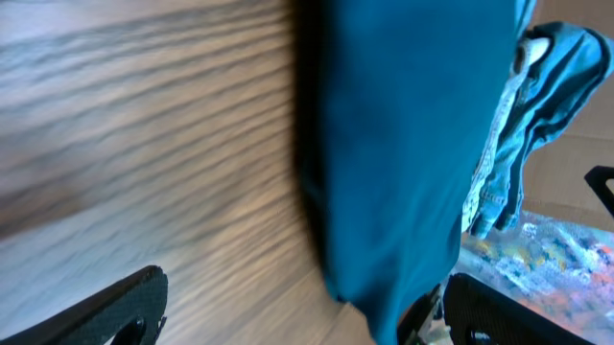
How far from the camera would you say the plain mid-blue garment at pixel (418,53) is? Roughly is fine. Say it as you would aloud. one hundred fifty millimetres
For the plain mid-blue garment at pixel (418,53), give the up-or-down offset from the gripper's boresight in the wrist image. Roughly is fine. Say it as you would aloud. fifty-eight millimetres up
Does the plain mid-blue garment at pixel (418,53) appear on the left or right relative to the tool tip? right
